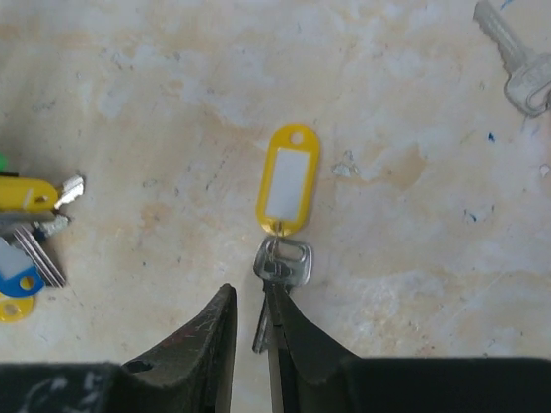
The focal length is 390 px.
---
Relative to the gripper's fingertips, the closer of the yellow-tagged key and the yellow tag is the yellow-tagged key.
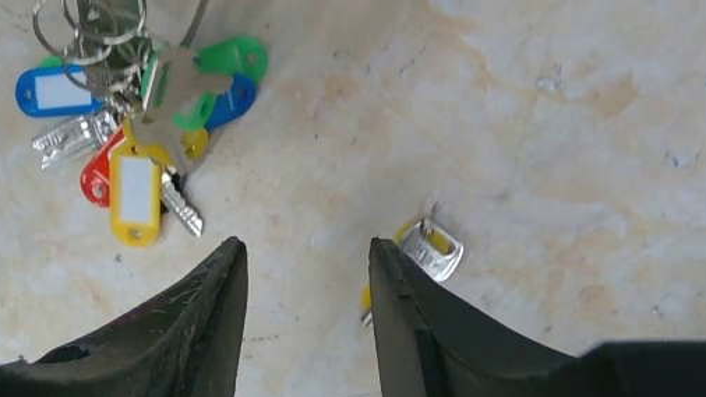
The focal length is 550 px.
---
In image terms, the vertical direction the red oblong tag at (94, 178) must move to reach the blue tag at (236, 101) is up.
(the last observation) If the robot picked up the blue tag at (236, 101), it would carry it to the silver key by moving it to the left in the frame.
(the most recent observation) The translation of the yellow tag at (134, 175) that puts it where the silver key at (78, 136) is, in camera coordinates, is 1.2 in to the left, 0.7 in up and 0.6 in forward.
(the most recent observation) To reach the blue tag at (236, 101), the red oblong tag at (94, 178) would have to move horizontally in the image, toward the right.
